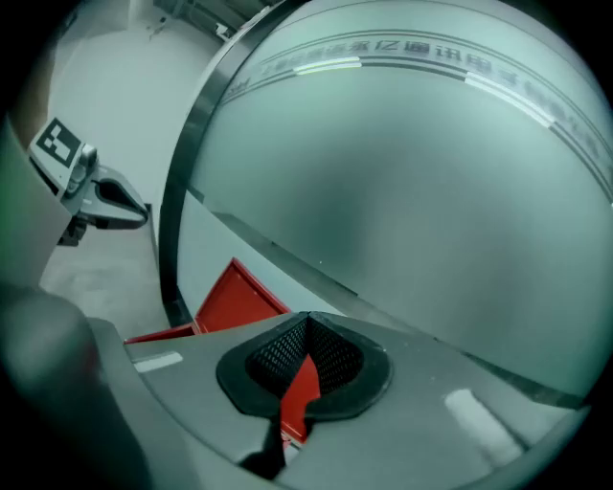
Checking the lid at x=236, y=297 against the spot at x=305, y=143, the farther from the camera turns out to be the lid at x=236, y=297.
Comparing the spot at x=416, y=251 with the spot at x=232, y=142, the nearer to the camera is the spot at x=416, y=251.
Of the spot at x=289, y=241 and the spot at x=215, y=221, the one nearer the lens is the spot at x=289, y=241.
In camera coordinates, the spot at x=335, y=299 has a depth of 9 inches.
